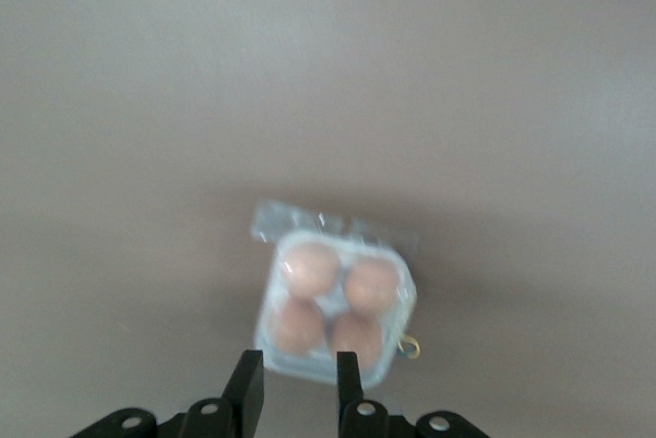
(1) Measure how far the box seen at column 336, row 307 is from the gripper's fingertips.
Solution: roughly 16.0 centimetres
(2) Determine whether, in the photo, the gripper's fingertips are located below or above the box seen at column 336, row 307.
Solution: below
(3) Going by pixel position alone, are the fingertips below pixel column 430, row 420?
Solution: no
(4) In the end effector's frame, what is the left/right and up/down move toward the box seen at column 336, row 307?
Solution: right 1.9 centimetres; down 2.1 centimetres
